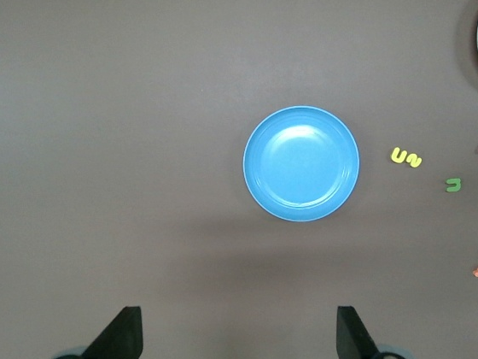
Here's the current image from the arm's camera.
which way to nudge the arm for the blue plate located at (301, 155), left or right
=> right
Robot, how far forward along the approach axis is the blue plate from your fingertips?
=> 422 millimetres
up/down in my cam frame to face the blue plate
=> up
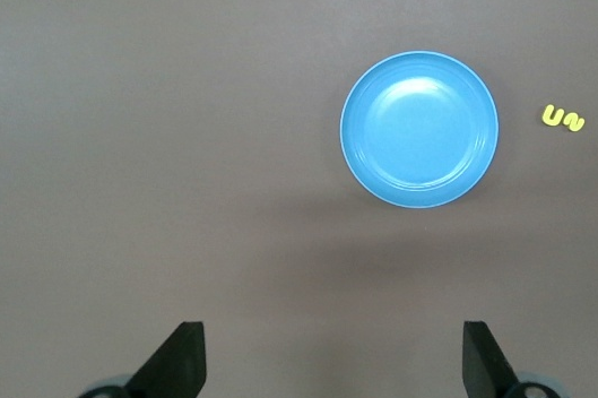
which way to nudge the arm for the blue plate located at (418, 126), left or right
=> right
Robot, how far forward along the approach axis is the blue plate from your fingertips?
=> 408 millimetres
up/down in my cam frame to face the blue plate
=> up
